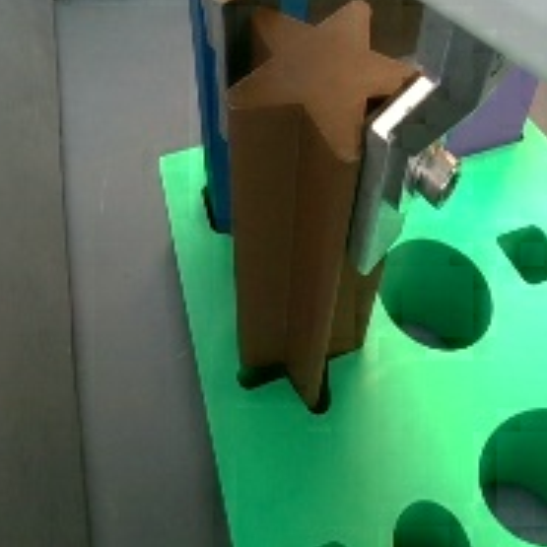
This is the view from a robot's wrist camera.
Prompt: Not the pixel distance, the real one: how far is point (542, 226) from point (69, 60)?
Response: ~413 mm

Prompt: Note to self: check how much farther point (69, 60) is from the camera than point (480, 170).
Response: ~173 mm

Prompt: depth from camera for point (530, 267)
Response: ~250 mm

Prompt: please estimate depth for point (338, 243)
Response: ~127 mm

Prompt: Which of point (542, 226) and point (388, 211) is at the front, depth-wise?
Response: Point (388, 211)

